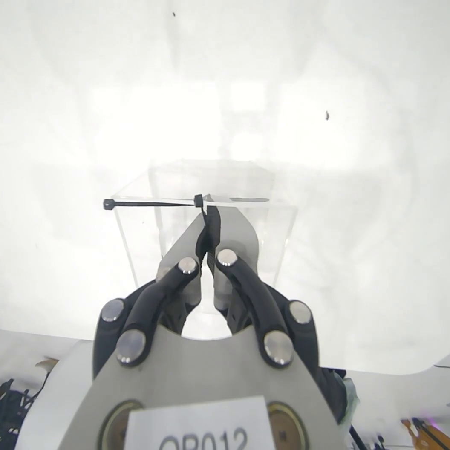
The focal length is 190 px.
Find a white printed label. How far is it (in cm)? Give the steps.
Position in the image: (228, 424)
Edges: (128, 423), (269, 423)
Apparent size = 269 - 128 = 141 px
Actual size ≈ 3.4 cm
Distance from the camera = focal length · actual size / apparent size = 190 · 3.4 / 141 = 4.6 cm
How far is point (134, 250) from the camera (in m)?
0.18
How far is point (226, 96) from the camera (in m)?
0.11
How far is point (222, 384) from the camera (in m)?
0.05
